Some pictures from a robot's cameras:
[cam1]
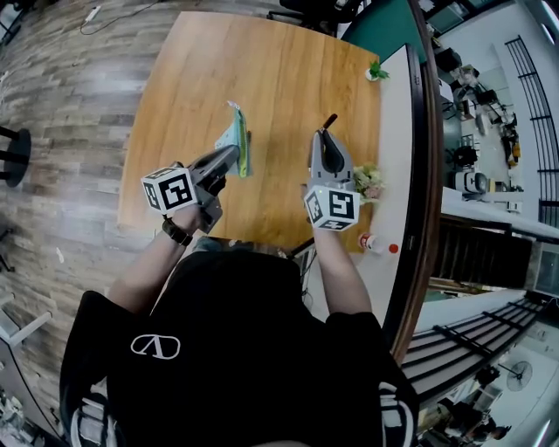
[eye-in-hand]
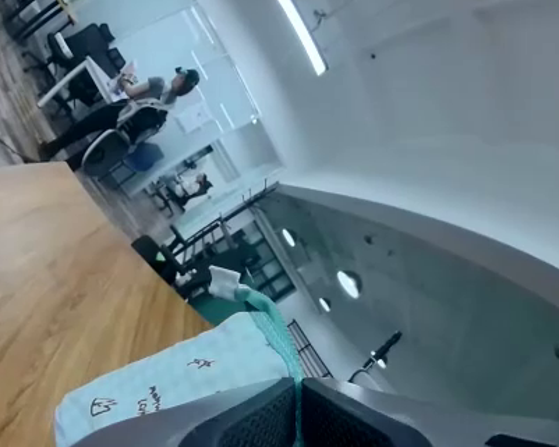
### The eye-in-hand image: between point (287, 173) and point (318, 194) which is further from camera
point (287, 173)

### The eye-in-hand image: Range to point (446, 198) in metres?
1.33

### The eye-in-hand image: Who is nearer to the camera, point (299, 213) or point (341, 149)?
point (341, 149)

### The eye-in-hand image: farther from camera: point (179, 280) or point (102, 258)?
point (179, 280)

